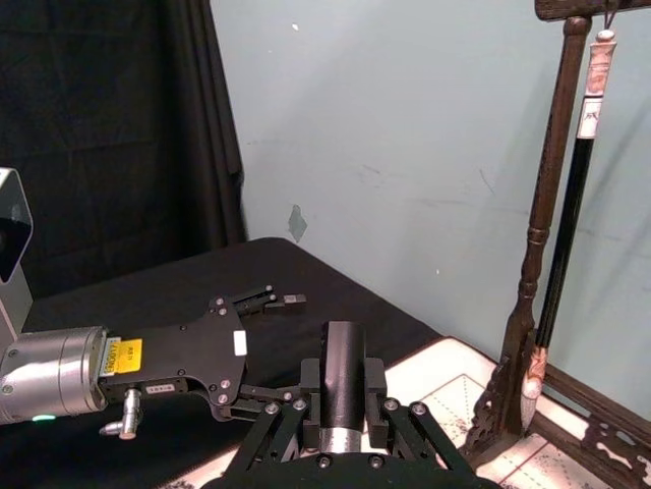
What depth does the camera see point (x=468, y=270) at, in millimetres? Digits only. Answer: 432
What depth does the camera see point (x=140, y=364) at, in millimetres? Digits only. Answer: 256
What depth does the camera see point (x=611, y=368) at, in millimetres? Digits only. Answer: 334
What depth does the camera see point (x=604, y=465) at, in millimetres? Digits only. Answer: 253
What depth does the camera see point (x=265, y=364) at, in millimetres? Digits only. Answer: 447
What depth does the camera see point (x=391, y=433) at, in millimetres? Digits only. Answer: 141
